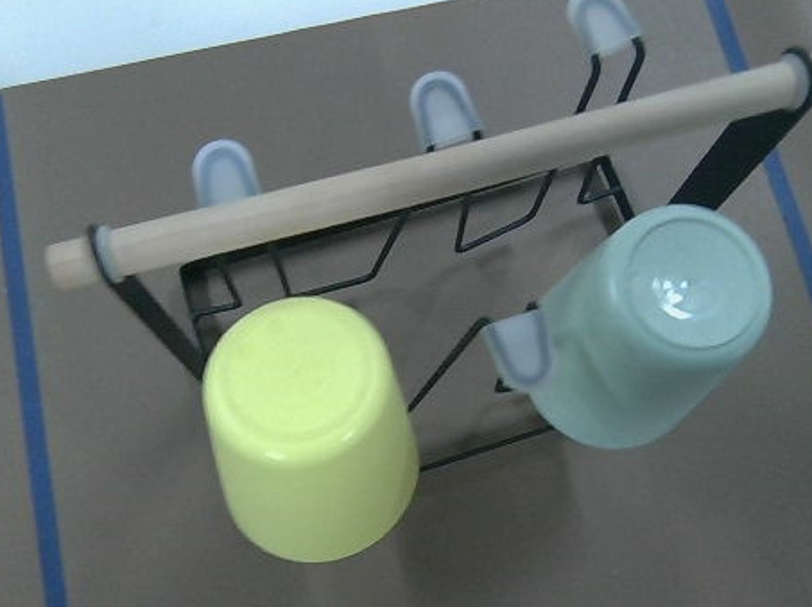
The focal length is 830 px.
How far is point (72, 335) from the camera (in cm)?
41.9
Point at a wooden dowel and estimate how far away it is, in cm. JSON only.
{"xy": [445, 163], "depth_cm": 24.5}
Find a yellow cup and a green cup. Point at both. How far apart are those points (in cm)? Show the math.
Yellow cup: pixel (310, 434), depth ~ 24.7 cm
Green cup: pixel (651, 351), depth ~ 25.9 cm
Difference in the image plane ~ 10.7 cm
Depth difference = 25.9 - 24.7 = 1.2 cm
Straight-line distance = sqrt(difference in the image plane**2 + depth difference**2) = sqrt(10.7**2 + 1.2**2) = 10.8 cm
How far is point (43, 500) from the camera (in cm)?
40.2
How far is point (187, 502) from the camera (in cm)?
40.4
